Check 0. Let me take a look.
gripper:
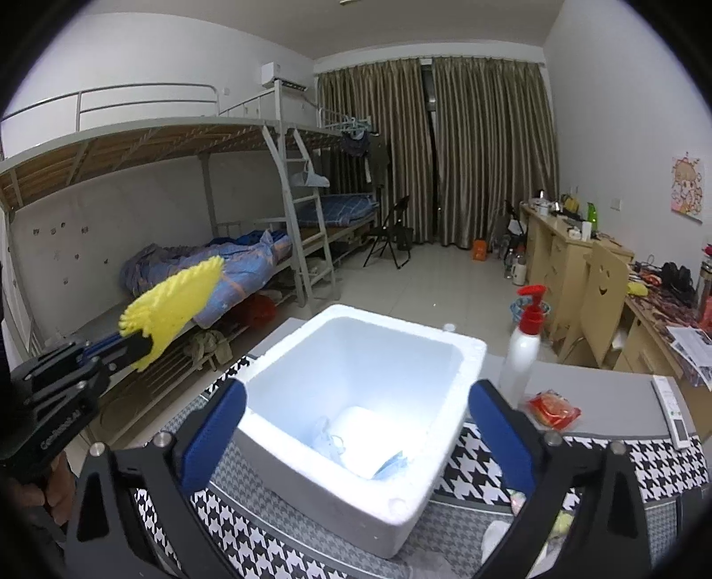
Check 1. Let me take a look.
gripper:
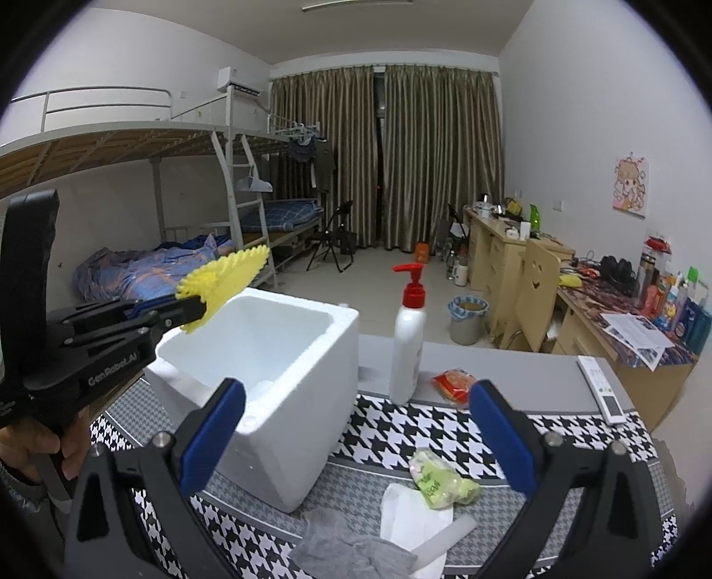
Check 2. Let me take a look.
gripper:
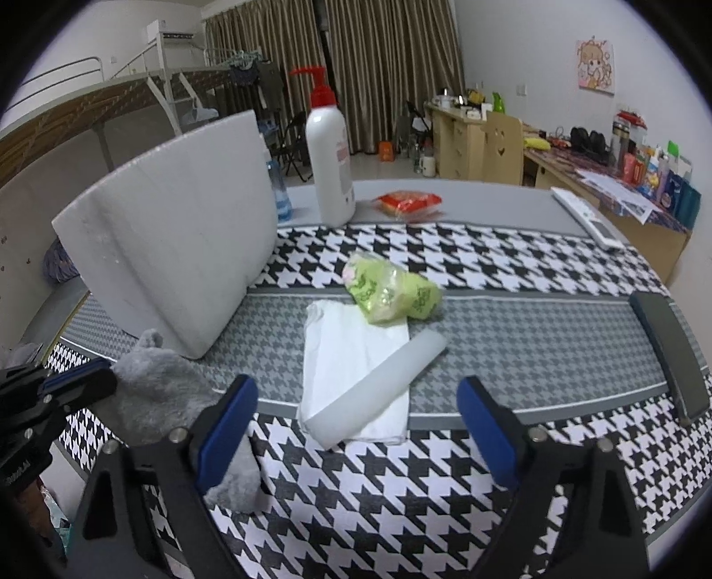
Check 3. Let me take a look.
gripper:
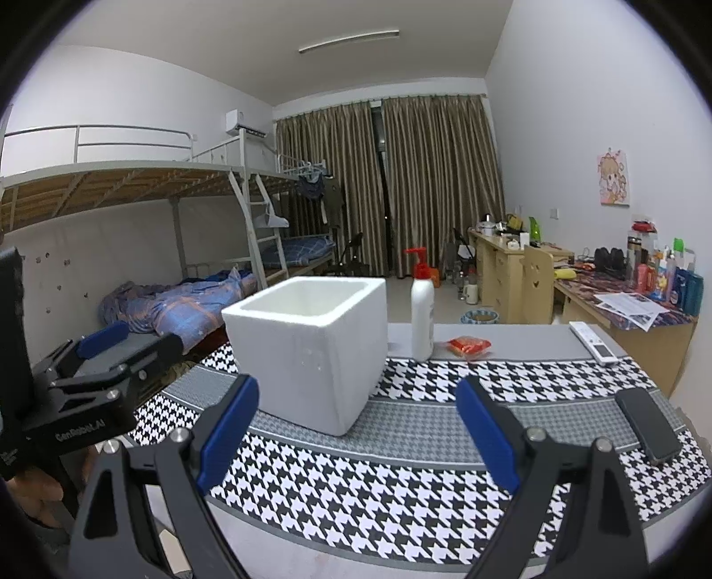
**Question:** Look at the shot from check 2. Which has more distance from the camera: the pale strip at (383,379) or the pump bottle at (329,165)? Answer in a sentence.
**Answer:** From the camera's viewpoint, the farther of the pump bottle at (329,165) and the pale strip at (383,379) is the pump bottle.

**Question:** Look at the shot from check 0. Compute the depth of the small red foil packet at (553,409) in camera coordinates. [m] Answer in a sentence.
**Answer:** The estimated depth of the small red foil packet at (553,409) from the camera is 0.29m.

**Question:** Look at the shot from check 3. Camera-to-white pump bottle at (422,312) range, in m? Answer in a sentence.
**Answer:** The camera sees the white pump bottle at (422,312) at a depth of 0.45m.

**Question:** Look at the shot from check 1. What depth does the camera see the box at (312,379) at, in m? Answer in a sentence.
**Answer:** The z-distance from the camera to the box at (312,379) is 0.21m.

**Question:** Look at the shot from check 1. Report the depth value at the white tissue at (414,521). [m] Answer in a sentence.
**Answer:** The white tissue at (414,521) appears at a camera distance of 0.20m.

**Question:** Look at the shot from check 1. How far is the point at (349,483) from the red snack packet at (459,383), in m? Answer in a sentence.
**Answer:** Measured point to point, the point at (349,483) and the red snack packet at (459,383) are 0.21m apart.

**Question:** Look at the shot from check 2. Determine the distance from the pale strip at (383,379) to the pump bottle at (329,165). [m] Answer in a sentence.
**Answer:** A straight line from the pale strip at (383,379) to the pump bottle at (329,165) would be 0.23m long.

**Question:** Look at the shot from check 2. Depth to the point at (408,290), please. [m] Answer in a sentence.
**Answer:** The depth of the point at (408,290) is 0.19m.

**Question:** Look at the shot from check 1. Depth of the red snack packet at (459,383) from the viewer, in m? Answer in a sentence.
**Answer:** The picture puts the red snack packet at (459,383) at a depth of 0.37m.

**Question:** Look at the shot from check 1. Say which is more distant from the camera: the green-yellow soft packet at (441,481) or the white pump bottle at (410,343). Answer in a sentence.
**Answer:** Seen from the camera, of the green-yellow soft packet at (441,481) and the white pump bottle at (410,343) the further one is the white pump bottle.

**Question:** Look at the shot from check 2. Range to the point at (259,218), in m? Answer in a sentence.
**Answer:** The distance from the camera to the point at (259,218) is 0.25m.

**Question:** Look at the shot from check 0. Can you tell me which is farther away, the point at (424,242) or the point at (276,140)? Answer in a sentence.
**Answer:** Of the pair the point at (424,242) and the point at (276,140), the one farther out is the point at (424,242).

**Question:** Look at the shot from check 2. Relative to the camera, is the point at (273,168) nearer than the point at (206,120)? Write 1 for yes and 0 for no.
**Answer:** 1

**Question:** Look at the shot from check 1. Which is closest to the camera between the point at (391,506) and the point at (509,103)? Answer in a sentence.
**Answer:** In the depth comparison of the point at (391,506) and the point at (509,103), the closer one is the point at (391,506).

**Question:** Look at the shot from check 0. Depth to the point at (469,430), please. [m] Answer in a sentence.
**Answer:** The picture puts the point at (469,430) at a depth of 0.31m.

